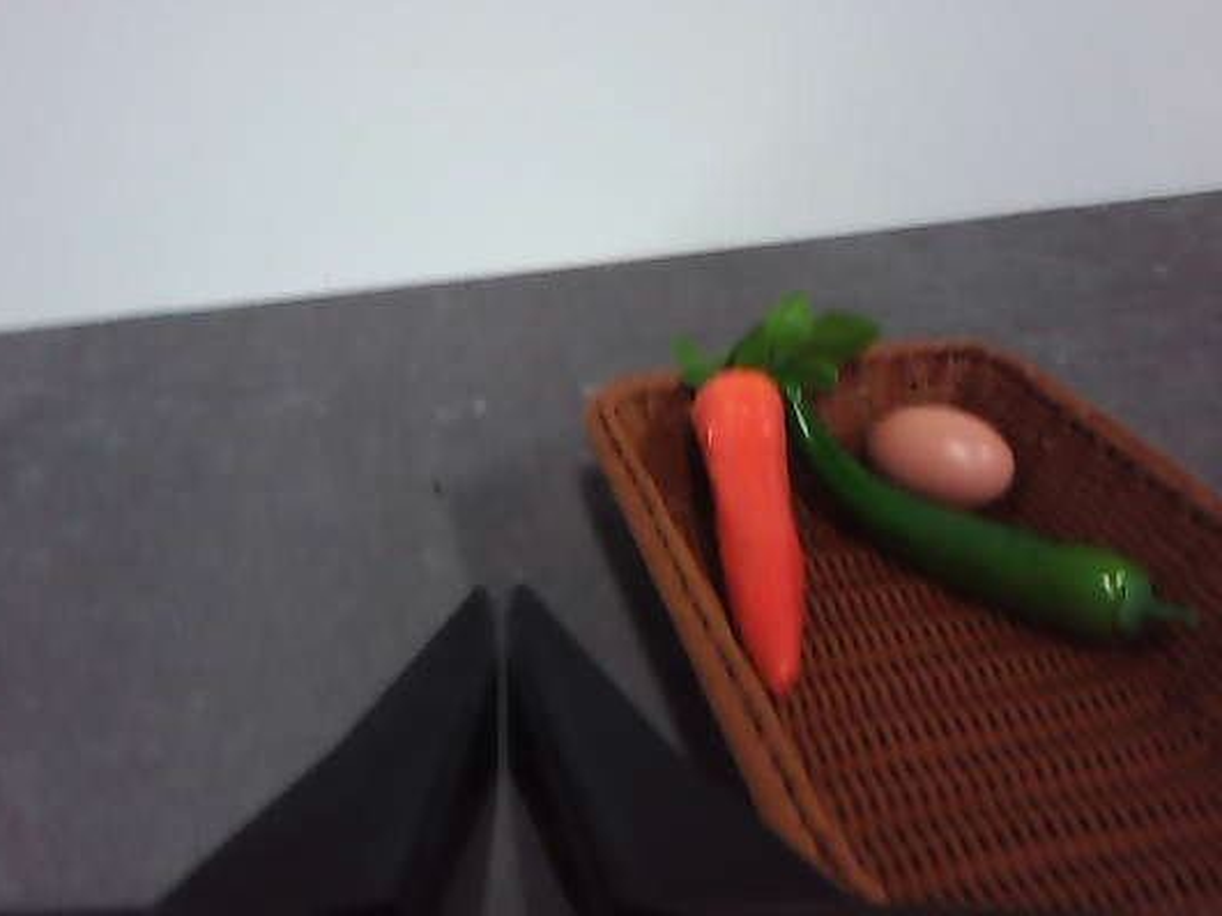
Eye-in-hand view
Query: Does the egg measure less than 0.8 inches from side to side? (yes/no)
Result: no
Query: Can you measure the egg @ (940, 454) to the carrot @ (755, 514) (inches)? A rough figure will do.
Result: 4 inches
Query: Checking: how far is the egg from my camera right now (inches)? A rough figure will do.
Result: 17 inches
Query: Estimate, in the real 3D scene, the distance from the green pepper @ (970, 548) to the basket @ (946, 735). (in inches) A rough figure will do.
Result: 3 inches
